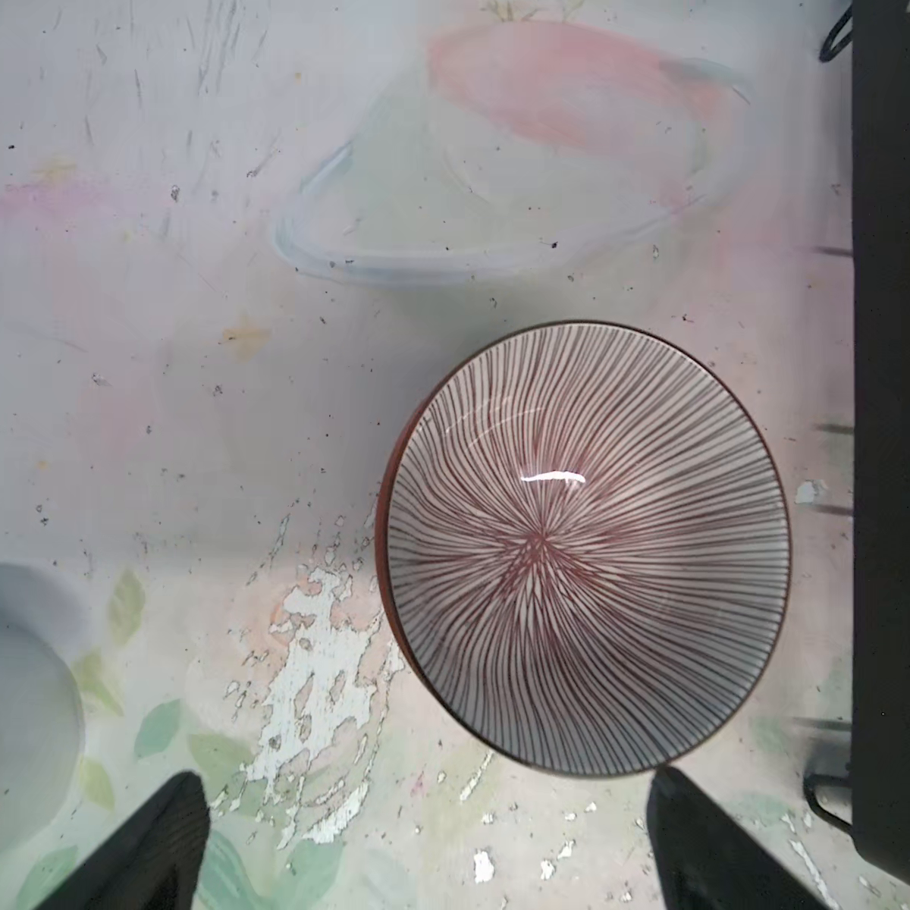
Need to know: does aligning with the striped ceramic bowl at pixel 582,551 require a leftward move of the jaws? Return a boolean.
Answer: False
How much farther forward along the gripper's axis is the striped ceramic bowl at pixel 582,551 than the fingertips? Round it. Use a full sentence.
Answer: Looking down the gripper's axis, the fingertips are behind the striped ceramic bowl at pixel 582,551 by 9 cm.
